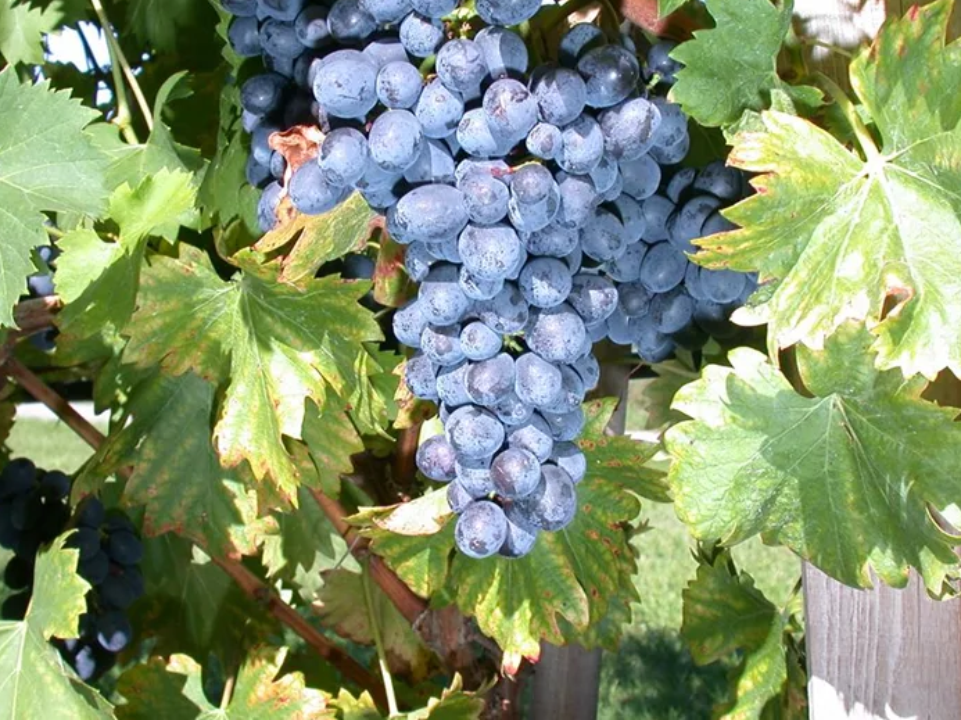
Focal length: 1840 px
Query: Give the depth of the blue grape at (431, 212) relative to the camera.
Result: 49.2 cm.
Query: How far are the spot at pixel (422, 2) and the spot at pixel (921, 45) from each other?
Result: 13.4 cm.
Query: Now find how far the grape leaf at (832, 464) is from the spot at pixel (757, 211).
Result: 8.5 cm.
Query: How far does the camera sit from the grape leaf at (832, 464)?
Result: 52.6 cm.
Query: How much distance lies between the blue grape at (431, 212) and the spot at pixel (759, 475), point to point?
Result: 12.4 cm.
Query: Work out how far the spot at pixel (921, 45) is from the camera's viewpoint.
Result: 49.2 cm.
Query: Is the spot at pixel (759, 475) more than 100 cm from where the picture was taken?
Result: No.
